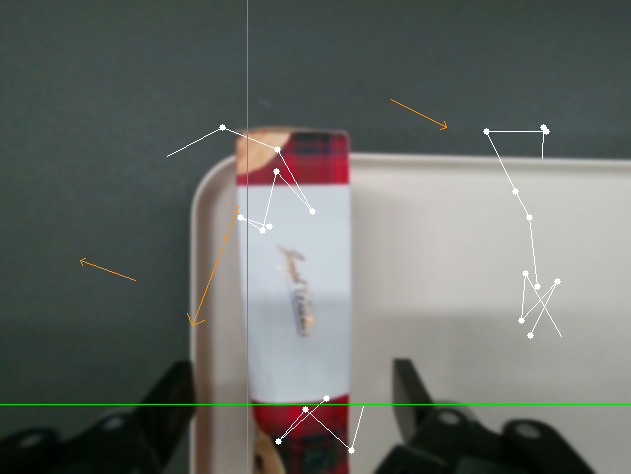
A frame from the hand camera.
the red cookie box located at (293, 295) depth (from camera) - 133 millimetres.
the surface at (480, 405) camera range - 215 millimetres.
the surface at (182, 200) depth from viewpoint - 208 millimetres.
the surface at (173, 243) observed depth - 207 millimetres.
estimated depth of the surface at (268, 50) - 213 millimetres.
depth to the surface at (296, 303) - 134 millimetres.
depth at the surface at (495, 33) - 223 millimetres.
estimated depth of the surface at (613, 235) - 224 millimetres.
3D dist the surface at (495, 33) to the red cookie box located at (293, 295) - 202 millimetres.
